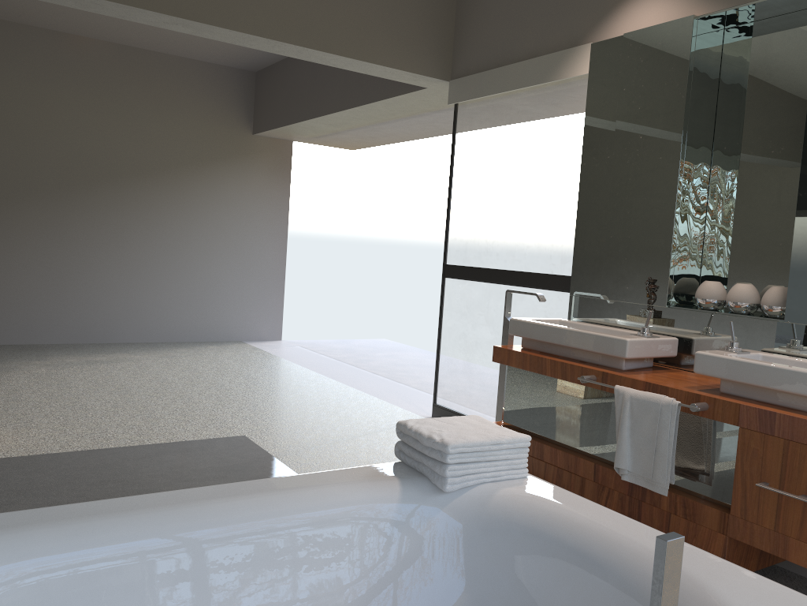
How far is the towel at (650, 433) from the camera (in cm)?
271.8
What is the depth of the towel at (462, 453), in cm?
217.0
